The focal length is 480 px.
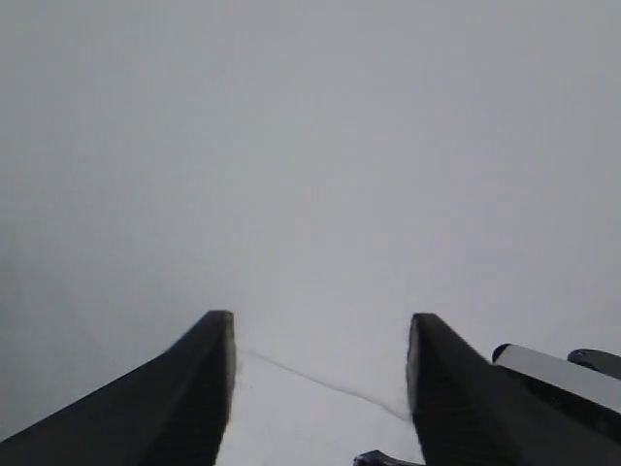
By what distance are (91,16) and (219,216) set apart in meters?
0.360

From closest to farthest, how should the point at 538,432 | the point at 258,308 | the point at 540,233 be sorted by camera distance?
the point at 538,432
the point at 540,233
the point at 258,308

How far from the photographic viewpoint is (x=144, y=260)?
2.639ft

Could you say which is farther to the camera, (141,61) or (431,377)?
(141,61)

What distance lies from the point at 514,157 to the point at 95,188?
2.118 feet

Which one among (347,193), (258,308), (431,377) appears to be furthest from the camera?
(258,308)

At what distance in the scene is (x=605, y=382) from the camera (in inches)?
8.30

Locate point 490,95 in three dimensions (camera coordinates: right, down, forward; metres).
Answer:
(0.203, -0.132, 0.547)

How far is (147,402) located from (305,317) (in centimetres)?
65.3

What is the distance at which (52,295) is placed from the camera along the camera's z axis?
0.895m

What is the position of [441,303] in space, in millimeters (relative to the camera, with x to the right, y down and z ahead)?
(171, 120, 630)

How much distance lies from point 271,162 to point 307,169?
0.056 metres

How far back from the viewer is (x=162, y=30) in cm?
69.3

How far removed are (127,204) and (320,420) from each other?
452 mm

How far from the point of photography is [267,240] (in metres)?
0.711

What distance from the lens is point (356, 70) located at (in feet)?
1.966

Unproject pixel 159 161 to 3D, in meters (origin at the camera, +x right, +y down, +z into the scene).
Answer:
(-0.236, -0.079, 0.748)

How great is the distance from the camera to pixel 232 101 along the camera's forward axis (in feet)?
2.224

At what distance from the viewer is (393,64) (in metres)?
0.580

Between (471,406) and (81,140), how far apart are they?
83.6cm

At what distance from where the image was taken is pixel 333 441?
629 millimetres

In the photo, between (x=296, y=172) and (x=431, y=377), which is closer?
(x=431, y=377)

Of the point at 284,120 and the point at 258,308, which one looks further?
the point at 258,308
